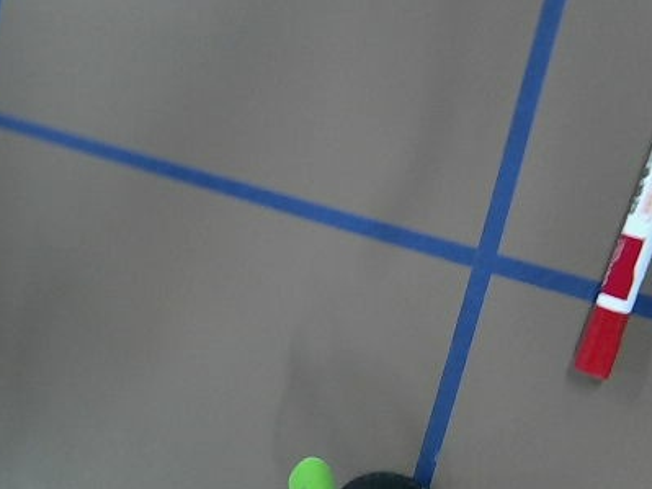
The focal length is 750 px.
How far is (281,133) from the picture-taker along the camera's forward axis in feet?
1.428

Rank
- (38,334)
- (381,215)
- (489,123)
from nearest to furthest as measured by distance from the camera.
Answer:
(489,123)
(381,215)
(38,334)

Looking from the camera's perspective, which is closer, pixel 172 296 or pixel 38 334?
pixel 172 296

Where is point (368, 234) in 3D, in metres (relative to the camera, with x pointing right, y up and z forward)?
(0.023, 0.005, 0.408)

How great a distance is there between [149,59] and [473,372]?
280mm

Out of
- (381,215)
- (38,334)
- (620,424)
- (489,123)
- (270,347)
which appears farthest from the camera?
(38,334)

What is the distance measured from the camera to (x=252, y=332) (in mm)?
441

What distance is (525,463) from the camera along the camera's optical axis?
1.202ft

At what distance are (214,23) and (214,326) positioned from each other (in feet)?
0.600

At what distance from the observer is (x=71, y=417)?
51.0 centimetres

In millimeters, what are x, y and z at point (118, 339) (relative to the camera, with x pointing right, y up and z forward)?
(-137, -63, 491)

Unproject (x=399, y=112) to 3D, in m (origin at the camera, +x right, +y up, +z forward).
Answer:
(0.038, 0.069, 0.402)

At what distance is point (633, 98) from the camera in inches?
13.76

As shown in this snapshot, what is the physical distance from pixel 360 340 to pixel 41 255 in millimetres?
254

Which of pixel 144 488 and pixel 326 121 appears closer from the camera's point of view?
pixel 326 121

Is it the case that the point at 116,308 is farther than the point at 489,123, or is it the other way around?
the point at 116,308

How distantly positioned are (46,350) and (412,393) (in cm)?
27.5

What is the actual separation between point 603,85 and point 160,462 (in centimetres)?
33.5

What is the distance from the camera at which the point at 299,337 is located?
42.6cm

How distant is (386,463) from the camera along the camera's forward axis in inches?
15.74

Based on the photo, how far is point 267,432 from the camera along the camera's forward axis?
0.435m

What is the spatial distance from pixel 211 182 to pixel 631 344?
25.0cm

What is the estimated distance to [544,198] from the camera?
1.200 ft
